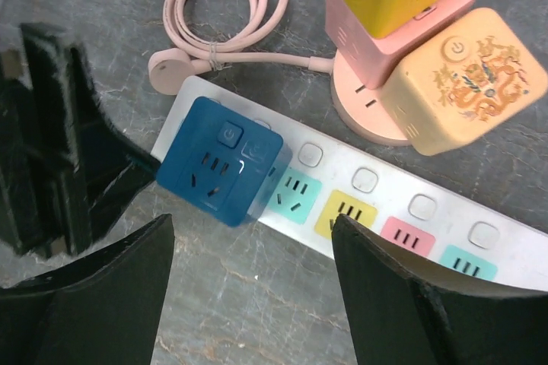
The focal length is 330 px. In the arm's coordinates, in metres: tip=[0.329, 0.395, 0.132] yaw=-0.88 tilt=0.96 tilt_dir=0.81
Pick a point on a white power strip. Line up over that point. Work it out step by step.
White power strip: at (487, 245)
Going straight down, the gripper lands at: (274, 214)
Offset right in the picture ≈ 0.140 m
Offset up in the picture ≈ -0.019 m
Picture right, in the arm's axes = (cos(yaw), sin(yaw)) = (cos(-0.88), sin(-0.88)) = (0.637, -0.771)
Picture up, in the arm's axes = (-sin(yaw), cos(yaw)) = (0.771, 0.637)
Move = offset right × picture right + offset up × picture up = 0.140 × (0.637, -0.771) + (-0.019) × (0.771, 0.637) = (0.075, -0.120) m
Goal = tip + move = (0.329, 0.395) + (0.075, -0.120) = (0.404, 0.275) m
Distance to move = √(0.075² + (-0.120)²) = 0.142 m
Already lined up (within 0.02 m)? 0.142 ≥ 0.02, so no
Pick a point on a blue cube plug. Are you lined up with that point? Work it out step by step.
Blue cube plug: at (223, 167)
Going straight down, the gripper lands at: (274, 214)
Offset right in the picture ≈ -0.023 m
Offset up in the picture ≈ 0.028 m
Picture right, in the arm's axes = (cos(yaw), sin(yaw)) = (cos(-0.88), sin(-0.88)) = (0.637, -0.771)
Picture up, in the arm's axes = (-sin(yaw), cos(yaw)) = (0.771, 0.637)
Move = offset right × picture right + offset up × picture up = -0.023 × (0.637, -0.771) + 0.028 × (0.771, 0.637) = (0.007, 0.036) m
Goal = tip + move = (0.329, 0.395) + (0.007, 0.036) = (0.336, 0.431) m
Distance to move = √(0.007² + 0.036²) = 0.037 m
Lined up (within 0.02 m)? 0.037 ≥ 0.02, so no
